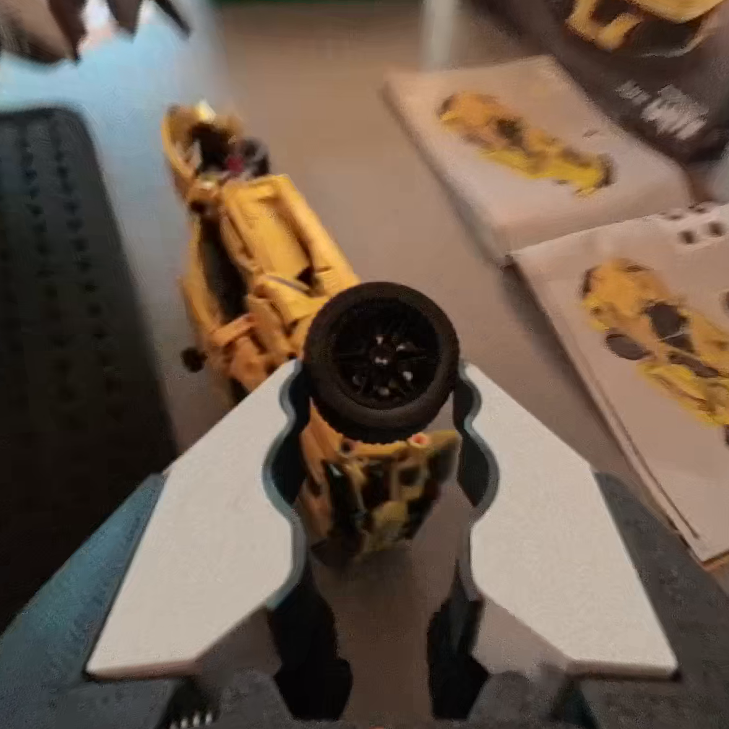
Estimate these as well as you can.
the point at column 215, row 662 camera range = 2.4 inches
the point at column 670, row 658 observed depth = 2.2 inches
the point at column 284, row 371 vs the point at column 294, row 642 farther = the point at column 284, row 371
